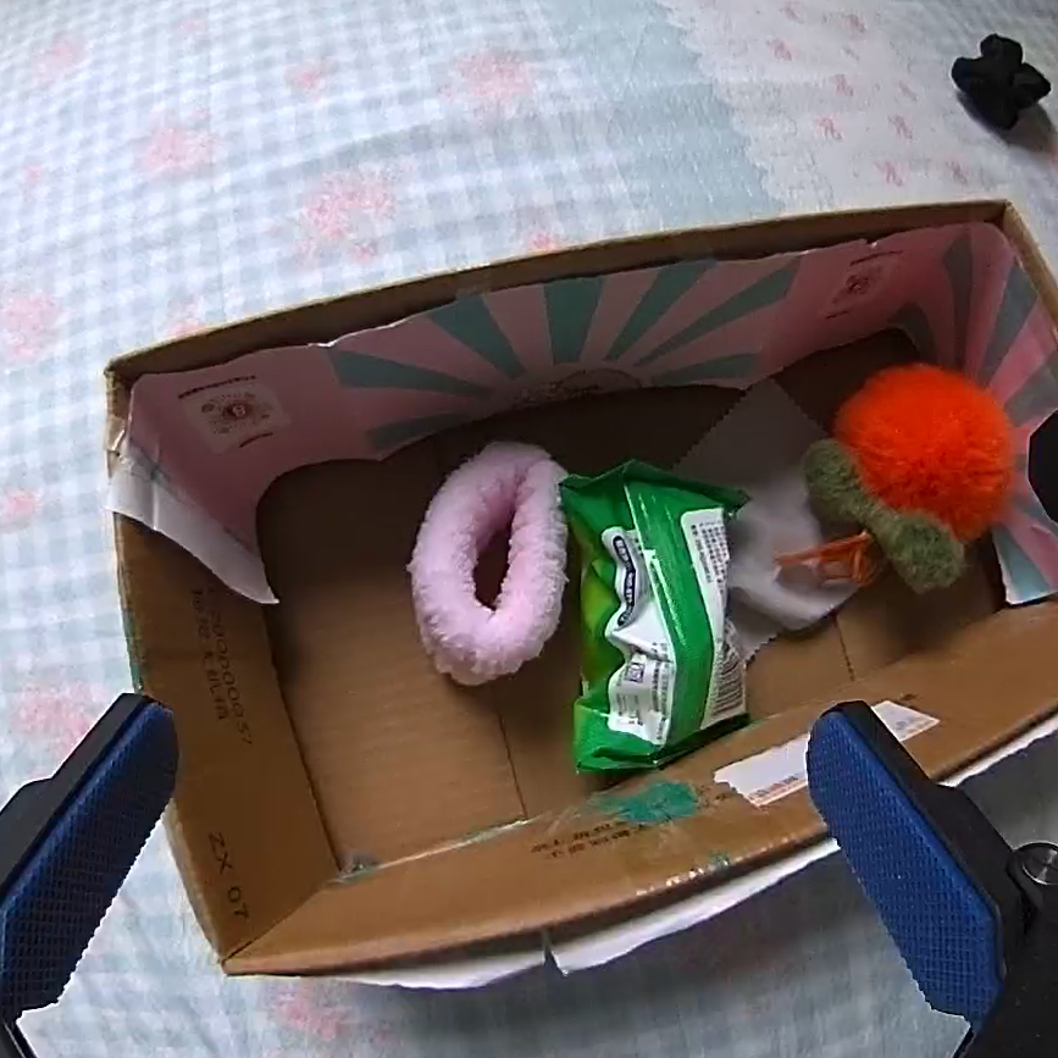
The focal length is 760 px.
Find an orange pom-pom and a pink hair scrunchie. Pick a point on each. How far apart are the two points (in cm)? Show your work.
Orange pom-pom: at (925, 435), depth ≈ 23.3 cm
Pink hair scrunchie: at (511, 485), depth ≈ 24.4 cm
Offset across the image ≈ 14.6 cm
Depth offset = 24.4 − 23.3 = 1.1 cm
Distance = √(offset across the image² + depth offset²) = √(14.6² + 1.1²) = 14.6 cm
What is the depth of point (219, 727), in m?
0.202
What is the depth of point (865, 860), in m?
0.088
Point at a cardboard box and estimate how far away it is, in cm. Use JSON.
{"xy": [370, 809], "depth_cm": 25.3}
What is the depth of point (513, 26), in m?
0.358
